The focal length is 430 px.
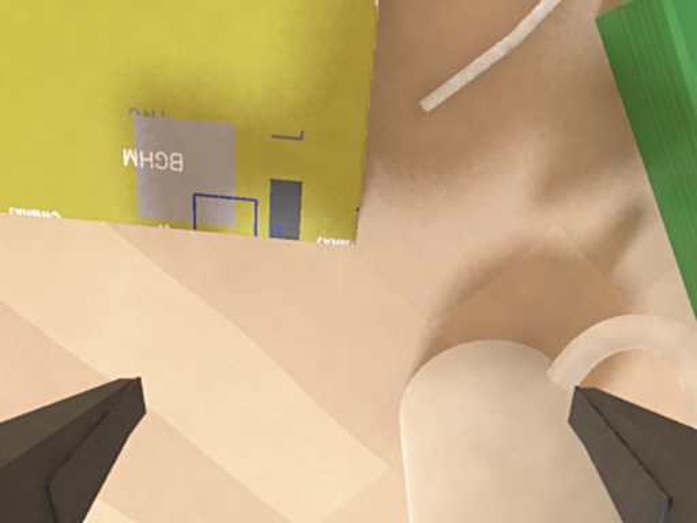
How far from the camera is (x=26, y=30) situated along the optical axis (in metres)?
0.11

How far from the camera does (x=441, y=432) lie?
5.14 inches

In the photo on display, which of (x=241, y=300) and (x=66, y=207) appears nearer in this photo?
(x=66, y=207)

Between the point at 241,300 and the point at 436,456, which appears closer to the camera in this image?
the point at 436,456

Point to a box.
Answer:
(188,113)

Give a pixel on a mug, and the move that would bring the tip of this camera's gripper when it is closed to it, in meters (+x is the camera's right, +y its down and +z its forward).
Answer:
(516, 426), offset (0.045, 0.016, 0.025)

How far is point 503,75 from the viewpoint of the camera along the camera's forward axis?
0.14 meters

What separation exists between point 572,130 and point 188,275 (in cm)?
14.3

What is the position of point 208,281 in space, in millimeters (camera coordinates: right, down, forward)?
(-53, 7, 162)

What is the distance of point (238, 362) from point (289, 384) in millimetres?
22

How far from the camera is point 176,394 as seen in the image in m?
0.18

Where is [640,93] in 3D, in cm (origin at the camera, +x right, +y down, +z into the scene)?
(8.5, -4.9, 12.6)

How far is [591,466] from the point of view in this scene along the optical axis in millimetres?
104

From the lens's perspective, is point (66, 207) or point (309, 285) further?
point (309, 285)

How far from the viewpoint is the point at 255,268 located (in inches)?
6.28

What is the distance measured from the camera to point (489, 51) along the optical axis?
0.13 meters

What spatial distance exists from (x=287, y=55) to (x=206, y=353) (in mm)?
117

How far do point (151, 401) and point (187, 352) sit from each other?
1.16 inches

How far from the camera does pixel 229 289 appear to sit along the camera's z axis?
0.16 m
